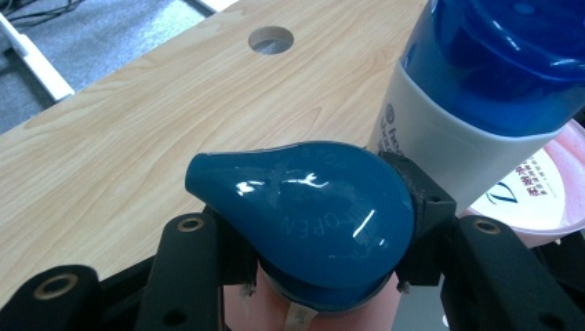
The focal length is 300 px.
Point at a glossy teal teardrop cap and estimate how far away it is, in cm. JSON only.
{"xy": [311, 196], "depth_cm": 7.1}
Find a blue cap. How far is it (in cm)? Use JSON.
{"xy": [494, 57], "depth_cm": 6.3}
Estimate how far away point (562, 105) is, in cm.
6.6
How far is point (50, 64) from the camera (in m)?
1.196
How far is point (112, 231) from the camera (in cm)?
21.5
